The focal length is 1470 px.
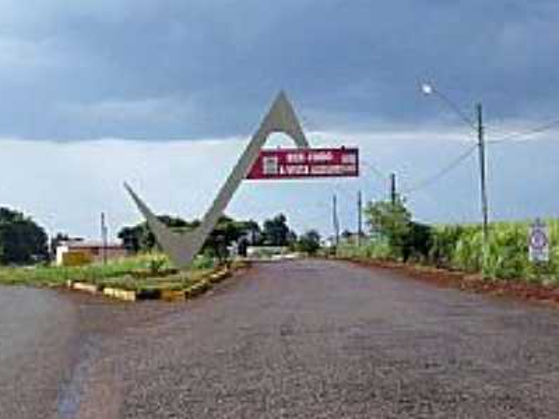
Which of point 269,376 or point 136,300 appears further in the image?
point 136,300

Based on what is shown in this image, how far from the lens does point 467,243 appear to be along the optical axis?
57381mm

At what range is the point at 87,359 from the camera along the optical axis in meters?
19.9

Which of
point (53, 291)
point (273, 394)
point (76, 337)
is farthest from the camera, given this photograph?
point (53, 291)

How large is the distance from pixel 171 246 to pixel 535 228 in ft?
103

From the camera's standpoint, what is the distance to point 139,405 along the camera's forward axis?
562 inches

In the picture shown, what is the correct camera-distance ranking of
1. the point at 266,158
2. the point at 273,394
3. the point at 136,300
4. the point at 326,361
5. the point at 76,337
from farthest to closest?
1. the point at 266,158
2. the point at 136,300
3. the point at 76,337
4. the point at 326,361
5. the point at 273,394

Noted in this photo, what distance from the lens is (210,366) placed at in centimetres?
1812

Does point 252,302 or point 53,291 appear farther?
point 53,291

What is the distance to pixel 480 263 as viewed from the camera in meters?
52.8

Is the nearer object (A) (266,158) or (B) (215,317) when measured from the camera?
(B) (215,317)

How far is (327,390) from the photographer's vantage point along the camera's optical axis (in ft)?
48.7

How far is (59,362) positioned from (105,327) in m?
7.72

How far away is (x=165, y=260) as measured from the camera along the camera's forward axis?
75001mm

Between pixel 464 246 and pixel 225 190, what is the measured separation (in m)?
13.3

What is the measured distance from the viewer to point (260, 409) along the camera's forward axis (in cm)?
1351

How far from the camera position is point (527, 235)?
143 ft

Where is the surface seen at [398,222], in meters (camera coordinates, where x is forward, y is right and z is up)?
(78.23, 6.38, -0.71)

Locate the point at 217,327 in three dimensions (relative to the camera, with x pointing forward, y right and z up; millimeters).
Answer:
(25712, -1087, -2065)

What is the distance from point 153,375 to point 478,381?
13.7 feet

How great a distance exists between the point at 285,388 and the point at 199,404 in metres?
1.23

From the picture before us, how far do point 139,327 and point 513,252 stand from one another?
2179 centimetres

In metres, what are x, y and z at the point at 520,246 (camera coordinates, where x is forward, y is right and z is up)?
(45.75, 7.54, -1.16)
